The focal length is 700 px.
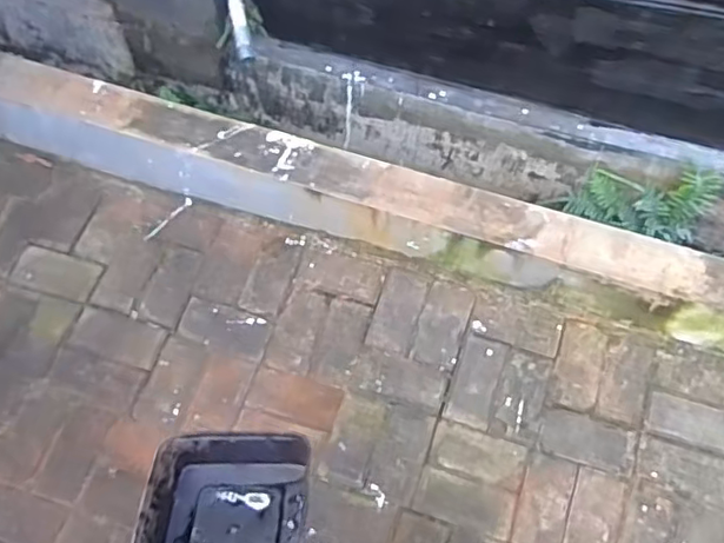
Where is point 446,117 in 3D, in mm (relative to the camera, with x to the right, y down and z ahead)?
(221, -395, 1853)

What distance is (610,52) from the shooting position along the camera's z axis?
1.627 metres

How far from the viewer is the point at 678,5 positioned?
1.501 m

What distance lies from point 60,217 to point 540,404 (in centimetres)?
126.7

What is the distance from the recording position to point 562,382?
158.2 cm

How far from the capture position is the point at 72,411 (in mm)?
1508

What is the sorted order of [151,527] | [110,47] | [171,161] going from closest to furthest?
[151,527]
[171,161]
[110,47]

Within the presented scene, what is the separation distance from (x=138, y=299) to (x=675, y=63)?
1349 millimetres

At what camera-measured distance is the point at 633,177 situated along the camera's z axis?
71.67 inches

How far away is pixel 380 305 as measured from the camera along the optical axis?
166.3cm

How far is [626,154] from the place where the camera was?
70.82 inches

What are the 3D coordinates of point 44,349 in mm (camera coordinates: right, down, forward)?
(-734, 184, 1590)

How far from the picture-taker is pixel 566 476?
148.7 centimetres

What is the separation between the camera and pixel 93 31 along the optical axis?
2.059 m

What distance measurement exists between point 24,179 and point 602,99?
4.835 ft

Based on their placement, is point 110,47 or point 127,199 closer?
point 127,199

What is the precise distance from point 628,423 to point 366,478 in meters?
0.603

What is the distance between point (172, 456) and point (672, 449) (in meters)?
1.231

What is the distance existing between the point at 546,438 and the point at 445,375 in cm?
26.3

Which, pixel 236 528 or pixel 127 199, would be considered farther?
pixel 127 199

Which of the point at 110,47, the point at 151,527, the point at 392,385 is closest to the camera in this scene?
the point at 151,527

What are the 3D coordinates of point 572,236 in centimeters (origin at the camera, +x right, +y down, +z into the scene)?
(47.4, -7.4, 157.6)

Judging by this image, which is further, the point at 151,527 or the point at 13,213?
the point at 13,213
